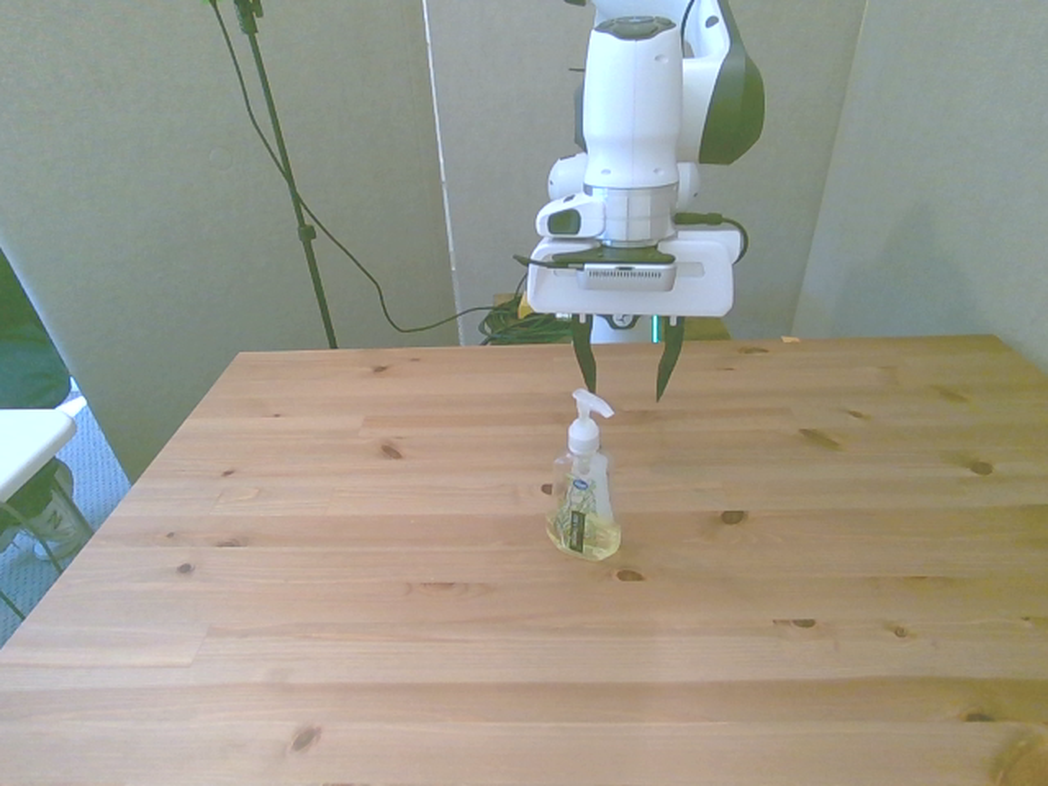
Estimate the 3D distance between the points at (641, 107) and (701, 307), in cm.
19.0
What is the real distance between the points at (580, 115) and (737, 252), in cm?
19.5
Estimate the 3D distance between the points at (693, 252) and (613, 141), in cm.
12.6
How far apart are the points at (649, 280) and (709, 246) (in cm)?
6.3
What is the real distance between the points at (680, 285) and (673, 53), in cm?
19.7
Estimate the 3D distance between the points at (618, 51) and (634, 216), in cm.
13.1
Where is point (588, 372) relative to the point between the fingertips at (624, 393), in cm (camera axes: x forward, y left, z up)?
-1.5, 4.0, 2.2
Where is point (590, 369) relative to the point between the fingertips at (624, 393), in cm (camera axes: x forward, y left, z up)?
-1.7, 3.9, 2.6
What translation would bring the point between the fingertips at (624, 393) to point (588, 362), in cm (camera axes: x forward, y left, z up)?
-2.0, 4.1, 3.3
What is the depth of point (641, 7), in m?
0.713
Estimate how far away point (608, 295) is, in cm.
62.6
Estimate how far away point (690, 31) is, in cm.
69.1
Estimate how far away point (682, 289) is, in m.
0.609
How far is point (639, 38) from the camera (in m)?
0.510
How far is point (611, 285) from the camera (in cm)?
62.1
